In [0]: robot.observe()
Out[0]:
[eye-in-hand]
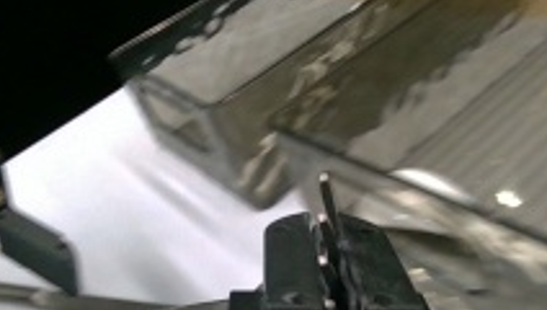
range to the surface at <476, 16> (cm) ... 32.8
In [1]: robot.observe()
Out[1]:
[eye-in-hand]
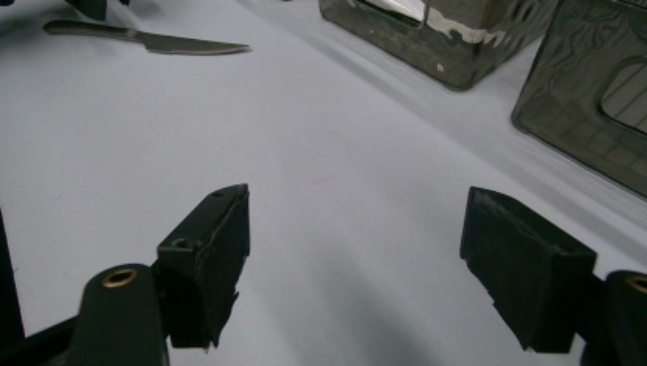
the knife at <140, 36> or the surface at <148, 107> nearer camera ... surface at <148, 107>
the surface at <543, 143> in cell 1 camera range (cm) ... 18.1
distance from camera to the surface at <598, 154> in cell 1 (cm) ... 16.1
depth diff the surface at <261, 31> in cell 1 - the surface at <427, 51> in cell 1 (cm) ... 7.6
